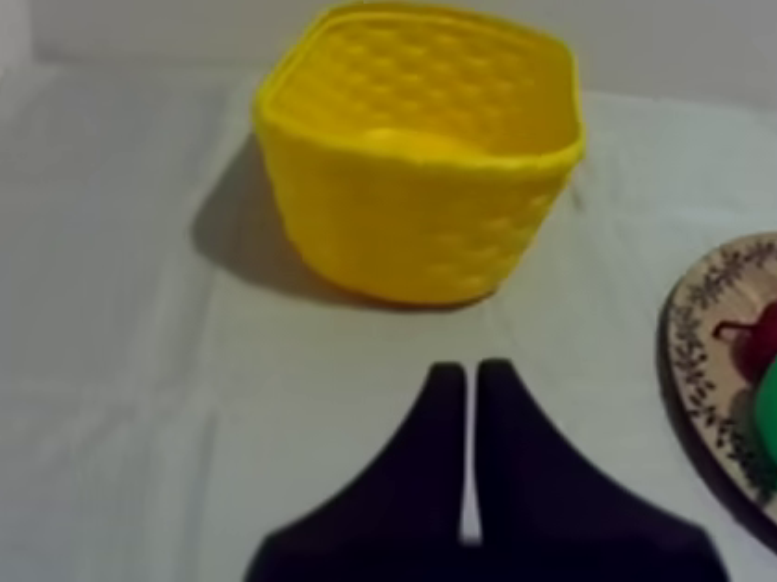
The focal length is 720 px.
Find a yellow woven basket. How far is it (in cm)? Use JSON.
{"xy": [420, 125], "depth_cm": 59.5}
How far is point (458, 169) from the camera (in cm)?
36.5
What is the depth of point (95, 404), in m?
0.347
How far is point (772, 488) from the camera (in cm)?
34.4
